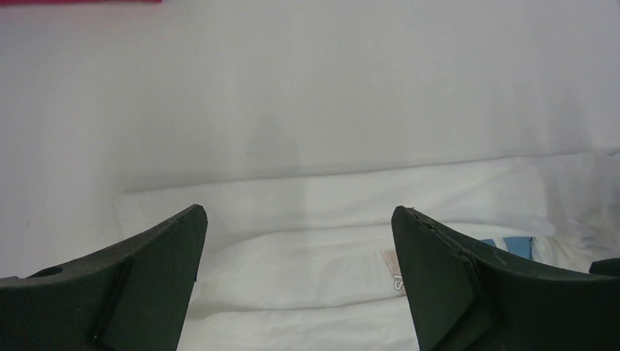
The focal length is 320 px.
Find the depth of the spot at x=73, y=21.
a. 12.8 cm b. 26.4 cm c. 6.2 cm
b. 26.4 cm
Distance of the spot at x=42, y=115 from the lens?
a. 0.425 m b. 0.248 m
b. 0.248 m
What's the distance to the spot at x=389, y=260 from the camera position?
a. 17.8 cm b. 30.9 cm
b. 30.9 cm
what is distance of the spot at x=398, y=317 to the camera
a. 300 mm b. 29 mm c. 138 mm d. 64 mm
a. 300 mm
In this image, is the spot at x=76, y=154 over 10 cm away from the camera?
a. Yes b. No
a. Yes
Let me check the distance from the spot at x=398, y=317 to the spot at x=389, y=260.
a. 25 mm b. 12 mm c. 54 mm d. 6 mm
c. 54 mm
